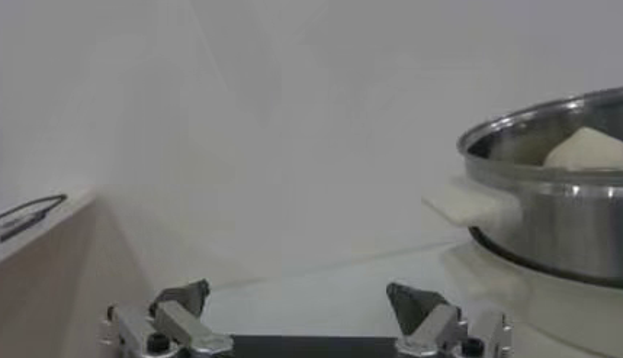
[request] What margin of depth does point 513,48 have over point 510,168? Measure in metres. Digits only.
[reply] 0.347
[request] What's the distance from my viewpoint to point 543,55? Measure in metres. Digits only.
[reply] 0.679
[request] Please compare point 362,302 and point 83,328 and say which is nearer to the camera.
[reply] point 362,302
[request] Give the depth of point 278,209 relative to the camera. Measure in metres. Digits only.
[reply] 0.739
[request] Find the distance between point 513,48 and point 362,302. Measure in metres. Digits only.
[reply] 0.408
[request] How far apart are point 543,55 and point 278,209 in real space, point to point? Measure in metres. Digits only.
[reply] 0.438
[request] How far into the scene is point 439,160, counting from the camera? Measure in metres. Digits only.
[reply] 0.718
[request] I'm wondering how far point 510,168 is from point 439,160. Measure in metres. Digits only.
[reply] 0.391
